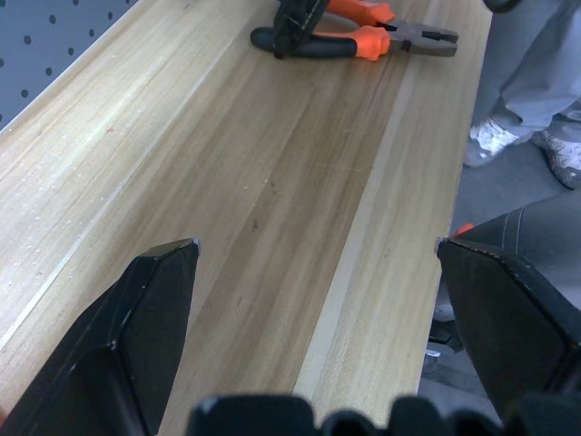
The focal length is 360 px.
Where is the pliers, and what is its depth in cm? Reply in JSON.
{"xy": [382, 34], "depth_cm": 26.4}
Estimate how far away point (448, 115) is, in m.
0.249
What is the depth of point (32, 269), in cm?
18.8
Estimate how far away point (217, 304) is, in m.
0.183
